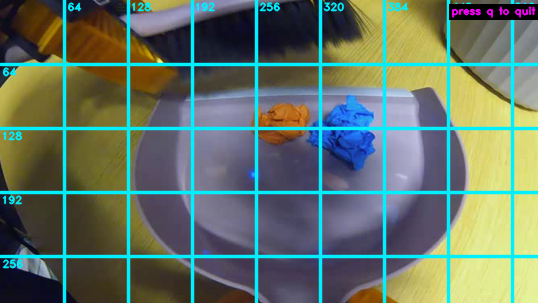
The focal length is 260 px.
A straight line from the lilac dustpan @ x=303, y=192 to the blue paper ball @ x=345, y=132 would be 5 cm long.
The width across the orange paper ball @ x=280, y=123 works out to 4 cm.
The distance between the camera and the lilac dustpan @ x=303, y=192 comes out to 16 cm.
